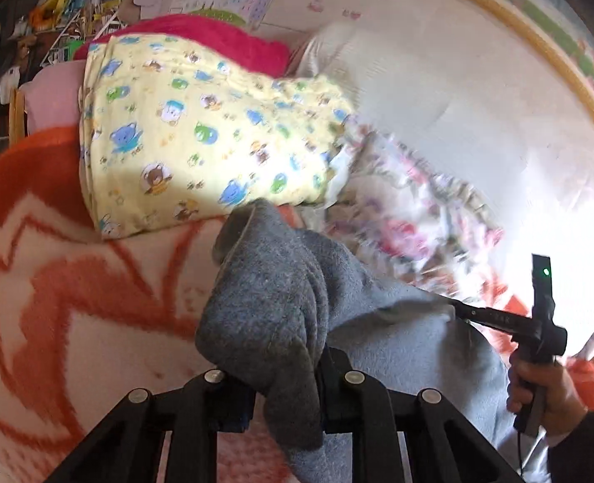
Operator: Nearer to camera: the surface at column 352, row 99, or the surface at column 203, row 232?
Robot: Looks like the surface at column 203, row 232.
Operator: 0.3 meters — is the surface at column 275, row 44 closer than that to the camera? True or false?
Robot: False.
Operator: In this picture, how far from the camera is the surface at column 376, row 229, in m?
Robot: Depth: 0.404 meters.
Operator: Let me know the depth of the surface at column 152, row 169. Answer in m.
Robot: Its depth is about 0.204 meters.
